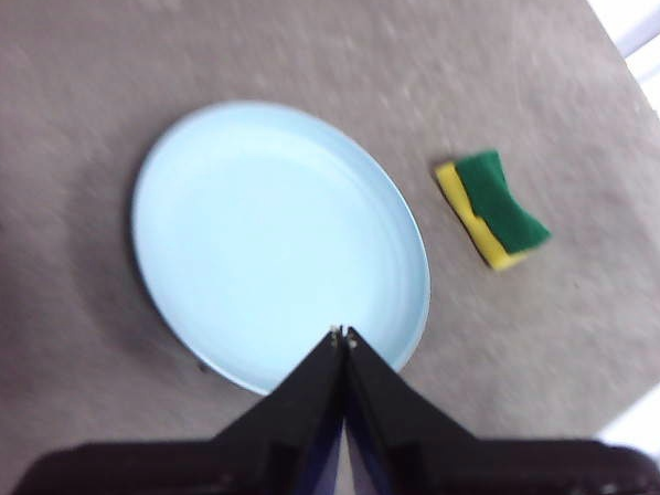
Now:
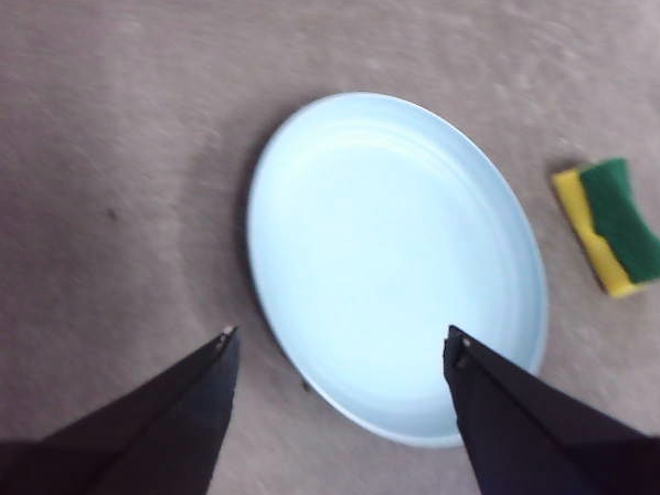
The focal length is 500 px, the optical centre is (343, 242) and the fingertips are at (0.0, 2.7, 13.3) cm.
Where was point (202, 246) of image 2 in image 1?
[91, 249]
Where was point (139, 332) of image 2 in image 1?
[29, 331]
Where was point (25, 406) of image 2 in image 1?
out of view
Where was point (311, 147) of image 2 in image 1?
[198, 155]
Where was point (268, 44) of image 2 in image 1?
[155, 67]
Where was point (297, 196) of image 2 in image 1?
[185, 199]
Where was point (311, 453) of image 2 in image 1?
[209, 426]
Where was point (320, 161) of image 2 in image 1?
[208, 168]
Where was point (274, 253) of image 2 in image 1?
[163, 252]
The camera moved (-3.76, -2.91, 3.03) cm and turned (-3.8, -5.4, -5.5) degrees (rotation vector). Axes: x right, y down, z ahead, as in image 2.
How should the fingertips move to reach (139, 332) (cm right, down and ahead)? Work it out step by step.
Match in image 1: (29, 331)
Lens distortion: small
Without the rotation = (29, 331) rotated by (3.8, 5.4, 5.5) degrees = (88, 267)
Parallax in y = 267 - 332 = -65 px
Pixels from centre = 267 - 242 = 25 px
Depth = (focal length * move down - pixels from centre * move ahead) / parallax = (500 * (-2.91) - 25 * 3.03) / (-65) = (-1455 - 75.75) / (-65) = -1530.75 / (-65) = 23.6 cm
Right of the camera = (x - centre x) * depth / focal length = (139 - 343) * 23.6 / 500 = -9.6 cm
Down from the camera = (y - centre y) * depth / focal length = (332 - 242) * 23.6 / 500 = 4.2 cm
Offset = (right, down, depth) - fingertips = (-9.6, 4.2, 23.6) - (0.0, 2.7, 13.3) = (-9.6, 1.5, 10.3) cm
Is that point where the fingertips would close? no
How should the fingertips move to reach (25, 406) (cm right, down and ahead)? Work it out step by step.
Match in image 1: out of view, so can't triangulate
Depth ~ 20.0 cm
Right of the camera = (x - centre x) * depth / focal length = (25 - 343) * 20.0 / 500 = -12.7 cm
Down from the camera = (y - centre y) * depth / focal length = (406 - 242) * 20.0 / 500 = 6.6 cm
Offset = (right, down, depth) - fingertips = (-12.7, 6.6, 20.0) - (0.0, 2.7, 13.3) = (-12.7, 3.9, 6.7) cm
Is that point where the fingertips would close? no
